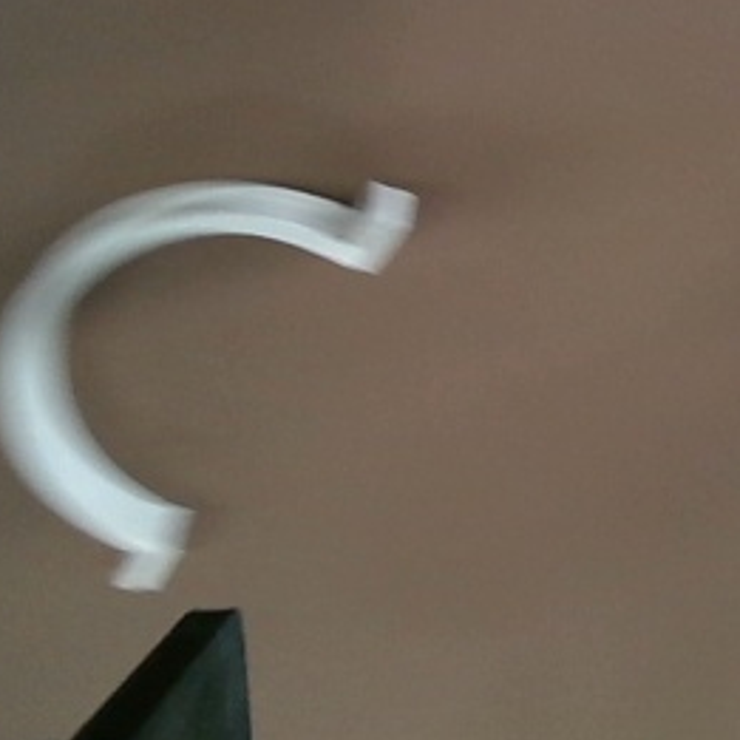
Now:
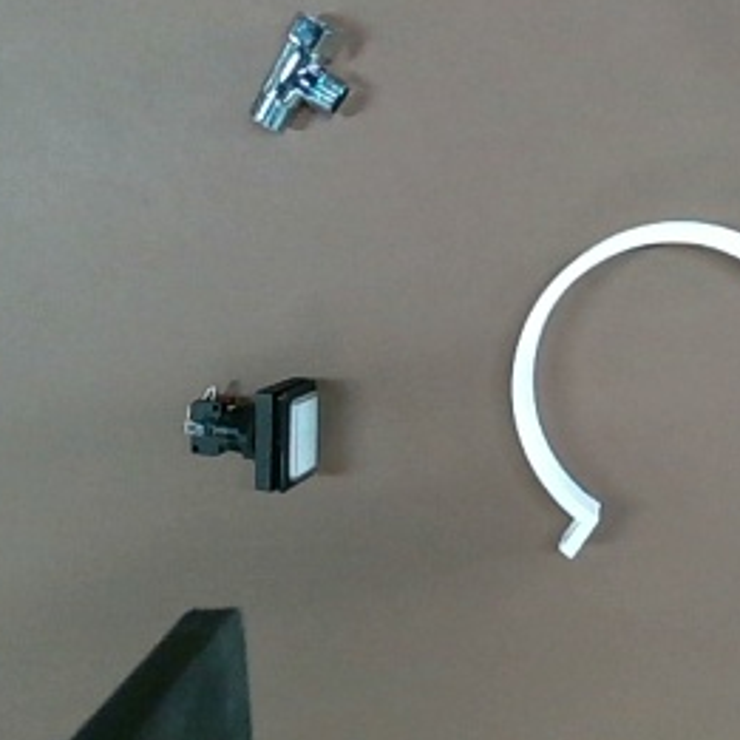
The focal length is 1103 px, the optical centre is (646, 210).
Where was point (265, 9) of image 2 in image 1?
out of view
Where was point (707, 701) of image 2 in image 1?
[345, 672]
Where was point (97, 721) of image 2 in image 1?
on the gripper
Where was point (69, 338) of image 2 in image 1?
out of view
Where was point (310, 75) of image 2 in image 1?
out of view
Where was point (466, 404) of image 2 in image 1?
out of view
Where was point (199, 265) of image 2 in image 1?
out of view
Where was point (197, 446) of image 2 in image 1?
out of view
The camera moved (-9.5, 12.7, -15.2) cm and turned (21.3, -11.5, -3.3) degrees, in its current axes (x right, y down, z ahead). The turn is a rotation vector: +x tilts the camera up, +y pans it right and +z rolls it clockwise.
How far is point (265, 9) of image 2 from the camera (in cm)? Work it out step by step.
Match in image 1: out of view, so can't triangulate
Depth ≈ 54.3 cm
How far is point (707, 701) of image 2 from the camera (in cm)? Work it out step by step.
Match in image 1: (345, 672)
Lens distortion: small
With the camera's turn undone = (345, 672) rotated by (-21.3, 11.5, 3.3) degrees = (482, 1221)
Shift in y = 1221 - 701 = 520 px
Pixels from centre = 1221 - 210 = 1011 px
Depth = (focal length · move down - pixels from centre · move ahead) / shift = (1103 · 12.7 - 1011 · (-15.2)) / 520 = (14008.1 - (-15367.2)) / 520 = 29375.3 / 520 = 56.5 cm
